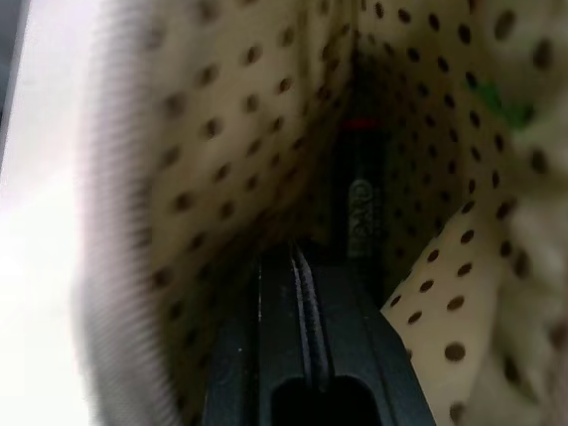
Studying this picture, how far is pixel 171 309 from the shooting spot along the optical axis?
2.68 inches

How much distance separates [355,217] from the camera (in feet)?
0.41

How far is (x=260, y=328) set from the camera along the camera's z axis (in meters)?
0.06

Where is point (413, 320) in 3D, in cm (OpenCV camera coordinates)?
(2.7, 2.3, 8.2)

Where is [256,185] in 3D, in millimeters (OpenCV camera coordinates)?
(-6, -6, 82)

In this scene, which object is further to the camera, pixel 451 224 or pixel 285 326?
pixel 451 224

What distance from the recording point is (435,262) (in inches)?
3.86

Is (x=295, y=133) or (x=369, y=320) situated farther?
(x=295, y=133)

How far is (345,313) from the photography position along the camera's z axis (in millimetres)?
64

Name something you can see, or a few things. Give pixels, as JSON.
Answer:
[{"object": "red band", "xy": [361, 124]}]

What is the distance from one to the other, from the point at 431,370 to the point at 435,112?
0.06 meters

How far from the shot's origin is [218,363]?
59 mm

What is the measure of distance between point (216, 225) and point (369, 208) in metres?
0.06

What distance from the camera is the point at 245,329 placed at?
0.209 feet

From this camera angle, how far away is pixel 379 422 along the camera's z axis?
0.05 metres

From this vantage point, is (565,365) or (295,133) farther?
(295,133)

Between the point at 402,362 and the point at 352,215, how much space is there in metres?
0.07

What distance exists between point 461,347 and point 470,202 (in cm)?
4.9
